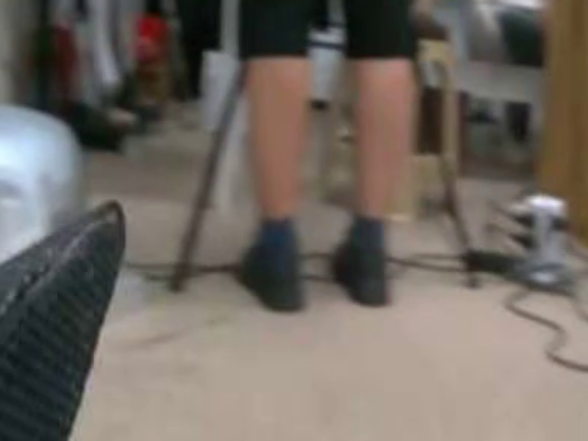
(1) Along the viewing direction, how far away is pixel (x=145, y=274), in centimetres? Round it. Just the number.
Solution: 134
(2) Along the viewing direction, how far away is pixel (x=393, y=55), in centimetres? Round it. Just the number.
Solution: 134
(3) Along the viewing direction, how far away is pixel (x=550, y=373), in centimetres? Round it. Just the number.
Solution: 117
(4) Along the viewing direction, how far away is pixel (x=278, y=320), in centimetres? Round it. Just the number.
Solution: 128
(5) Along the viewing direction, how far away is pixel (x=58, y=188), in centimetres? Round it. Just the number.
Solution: 127
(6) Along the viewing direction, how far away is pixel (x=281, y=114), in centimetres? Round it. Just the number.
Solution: 128
